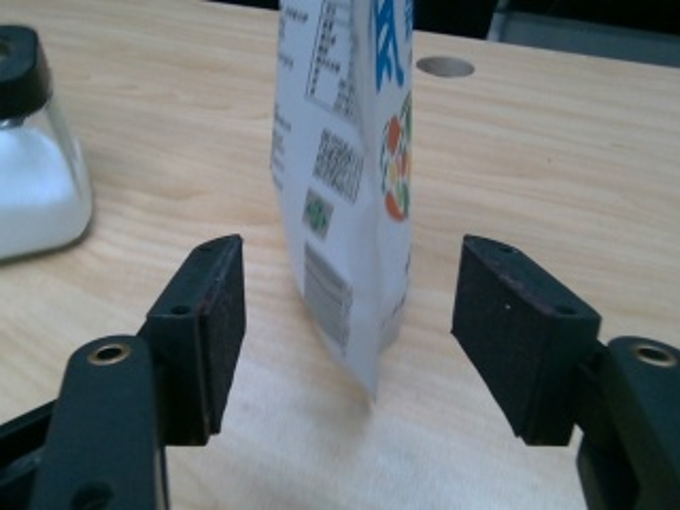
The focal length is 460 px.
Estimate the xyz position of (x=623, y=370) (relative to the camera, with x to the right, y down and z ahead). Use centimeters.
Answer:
(3.9, 1.6, 6.6)

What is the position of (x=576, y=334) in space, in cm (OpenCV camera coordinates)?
(3.7, 1.2, 7.3)

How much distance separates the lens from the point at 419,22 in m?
1.490

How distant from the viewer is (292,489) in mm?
137

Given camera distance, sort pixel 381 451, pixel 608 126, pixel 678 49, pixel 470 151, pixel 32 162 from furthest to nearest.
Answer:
pixel 678 49, pixel 608 126, pixel 470 151, pixel 32 162, pixel 381 451

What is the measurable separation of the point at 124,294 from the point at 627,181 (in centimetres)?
27.6

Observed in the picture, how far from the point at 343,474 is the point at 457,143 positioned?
22.2cm

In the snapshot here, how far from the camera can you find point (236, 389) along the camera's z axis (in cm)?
16.1

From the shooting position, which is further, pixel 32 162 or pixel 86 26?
pixel 86 26

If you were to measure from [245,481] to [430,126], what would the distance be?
25.2 centimetres

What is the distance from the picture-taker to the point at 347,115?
100mm

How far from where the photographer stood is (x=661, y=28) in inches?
51.39

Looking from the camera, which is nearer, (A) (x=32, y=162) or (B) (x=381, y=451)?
(B) (x=381, y=451)

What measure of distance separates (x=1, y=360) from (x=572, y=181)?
0.960 ft

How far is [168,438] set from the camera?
0.075 meters

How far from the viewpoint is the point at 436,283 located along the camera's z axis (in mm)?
206

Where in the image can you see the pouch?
(347, 173)

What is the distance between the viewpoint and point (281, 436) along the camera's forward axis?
15.0cm
